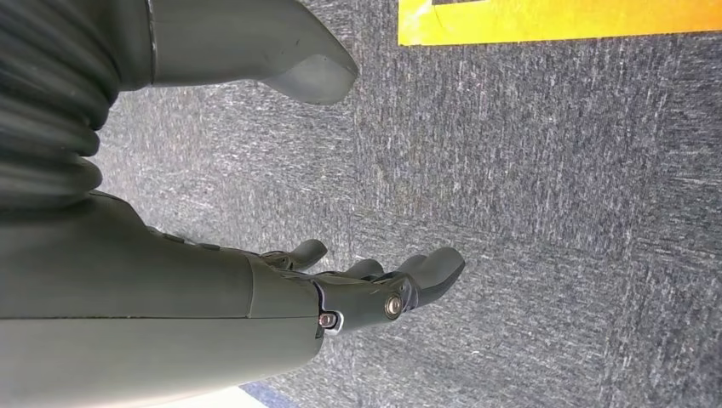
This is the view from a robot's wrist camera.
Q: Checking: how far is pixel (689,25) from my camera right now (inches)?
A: 13.9 in
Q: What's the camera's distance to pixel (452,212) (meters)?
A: 0.512 m
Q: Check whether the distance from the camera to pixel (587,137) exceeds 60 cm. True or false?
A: false
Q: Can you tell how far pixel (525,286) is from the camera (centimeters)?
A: 48.5 cm
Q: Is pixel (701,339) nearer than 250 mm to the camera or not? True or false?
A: false
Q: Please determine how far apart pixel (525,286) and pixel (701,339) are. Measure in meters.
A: 0.178 m
